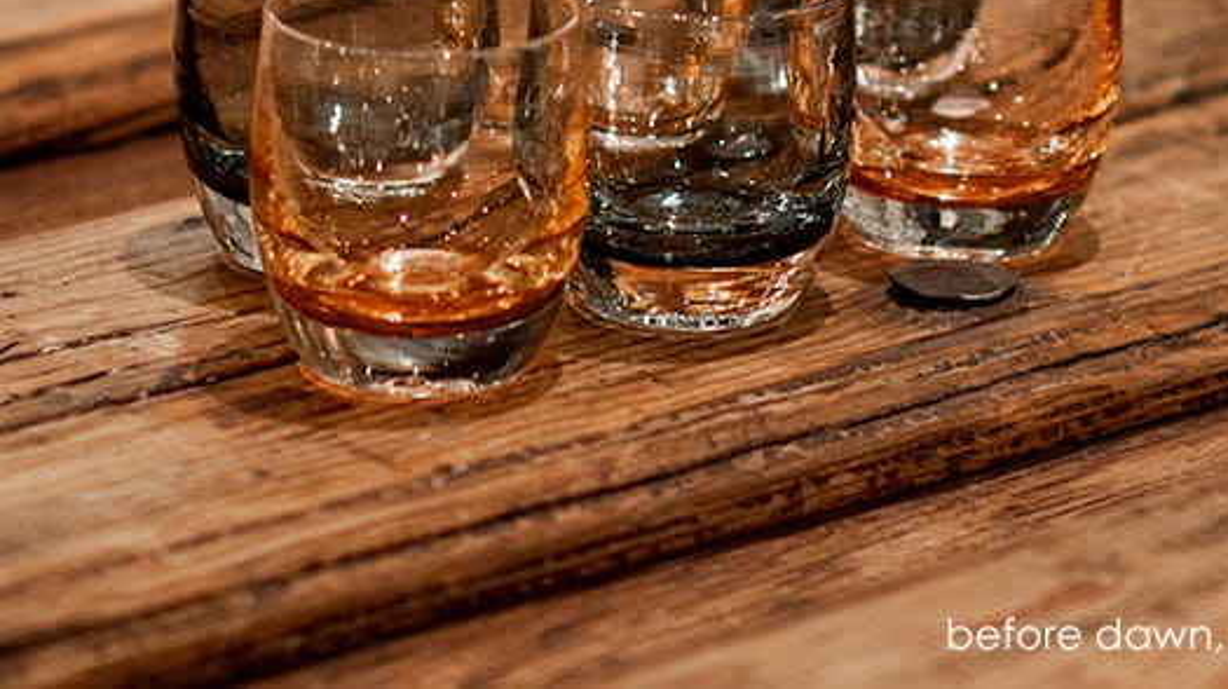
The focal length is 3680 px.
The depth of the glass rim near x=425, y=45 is eight hundred seventy-two millimetres.
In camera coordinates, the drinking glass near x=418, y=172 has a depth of eight hundred thirty-nine millimetres.
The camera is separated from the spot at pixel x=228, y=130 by eight hundred eighty-three millimetres.
